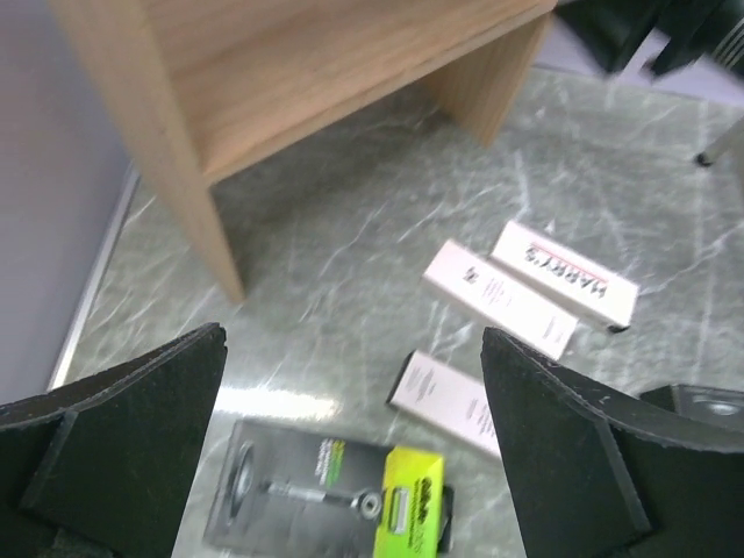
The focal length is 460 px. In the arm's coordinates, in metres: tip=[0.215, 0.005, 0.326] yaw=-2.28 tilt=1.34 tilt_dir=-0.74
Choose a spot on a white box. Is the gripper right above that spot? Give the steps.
White box: at (479, 287)
Where the gripper would land: (324, 438)
Gap right in the image ≈ 0.157 m
Gap up in the image ≈ 0.160 m
Image right, in the arm's axes = (cos(yaw), sin(yaw)) = (cos(-2.28), sin(-2.28)) = (-0.651, -0.759)
Image up, in the arm's axes = (-sin(yaw), cos(yaw)) = (0.759, -0.651)
Move = gap right · image right + gap up · image up = 0.157 · (-0.651, -0.759) + 0.160 · (0.759, -0.651) = (0.019, -0.223) m
New position = tip + move = (0.215, 0.005) + (0.019, -0.223) = (0.234, -0.218) m
Distance to move = √(0.019² + (-0.223)²) = 0.224 m
Lined up (within 0.02 m)? 0.224 ≥ 0.02, so no
